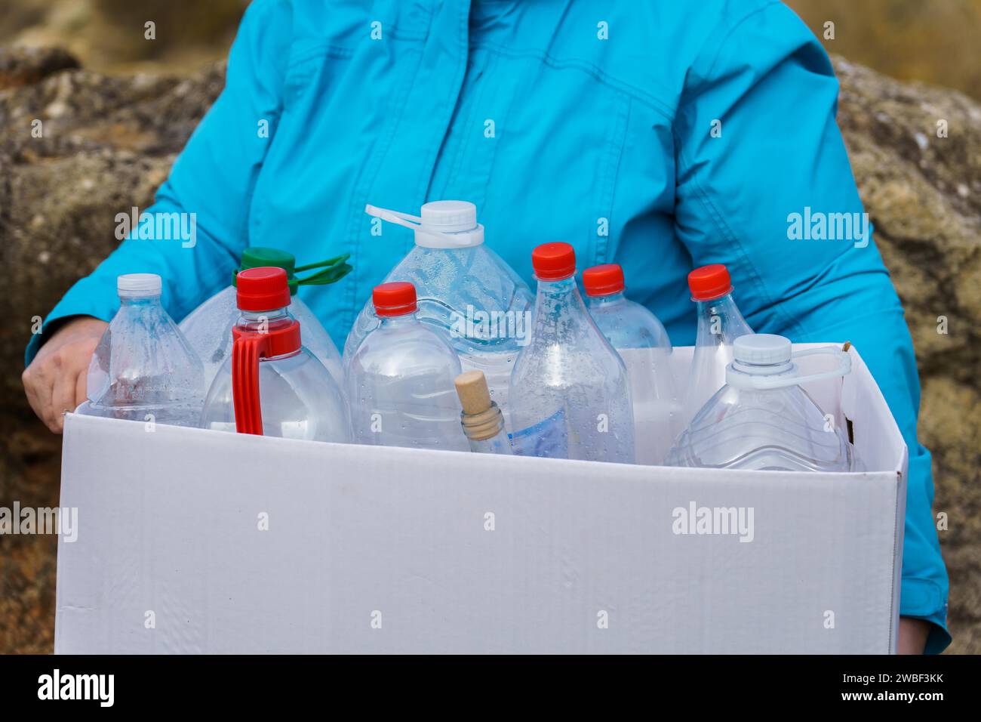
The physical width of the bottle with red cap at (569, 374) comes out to eight centimetres.
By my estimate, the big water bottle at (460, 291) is one hundred thirty centimetres from the camera.
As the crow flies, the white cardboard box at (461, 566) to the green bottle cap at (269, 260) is thirty-three centimetres.
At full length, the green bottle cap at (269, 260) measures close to four centimetres.
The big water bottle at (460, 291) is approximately fifteen centimetres in width.
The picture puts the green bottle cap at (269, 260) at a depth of one hundred thirty centimetres.
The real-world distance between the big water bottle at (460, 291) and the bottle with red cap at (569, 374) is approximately fifteen centimetres.
